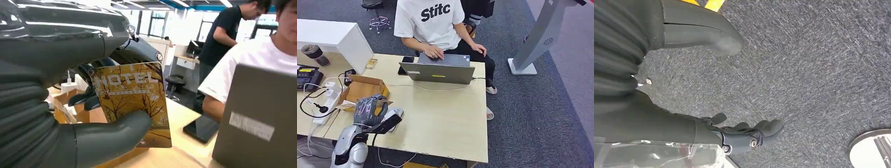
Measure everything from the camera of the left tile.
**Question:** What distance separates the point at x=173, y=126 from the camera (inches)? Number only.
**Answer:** 18.1

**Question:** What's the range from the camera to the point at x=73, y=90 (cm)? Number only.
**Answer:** 39.9

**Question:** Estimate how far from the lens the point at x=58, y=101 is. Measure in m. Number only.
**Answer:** 0.356

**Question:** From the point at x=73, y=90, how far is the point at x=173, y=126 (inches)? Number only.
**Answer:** 11.9

